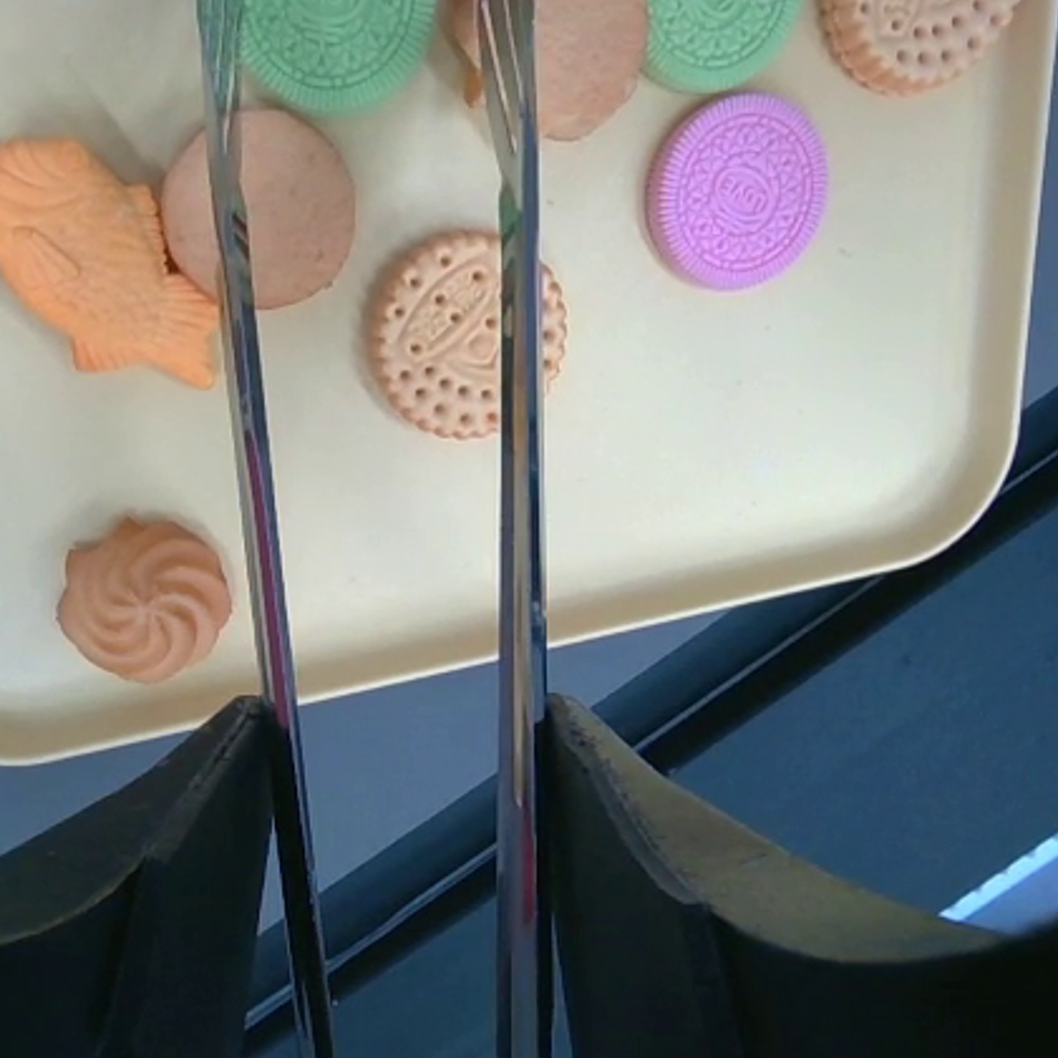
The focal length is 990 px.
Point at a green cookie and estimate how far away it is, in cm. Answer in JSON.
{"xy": [714, 36], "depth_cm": 22.1}
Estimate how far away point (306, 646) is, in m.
0.265
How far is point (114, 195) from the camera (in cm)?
20.4
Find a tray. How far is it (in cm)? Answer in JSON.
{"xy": [792, 434], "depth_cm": 26.9}
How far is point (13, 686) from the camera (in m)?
0.255
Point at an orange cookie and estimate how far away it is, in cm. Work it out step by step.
Position in the image: (903, 39)
Edge pixels: (827, 41), (993, 41)
Span in the image = 993 - 827 = 166 px
Real span ≈ 4.0 cm
Depth = focal length × real span / span in the image = 990 × 4.0 / 166 = 23.9 cm
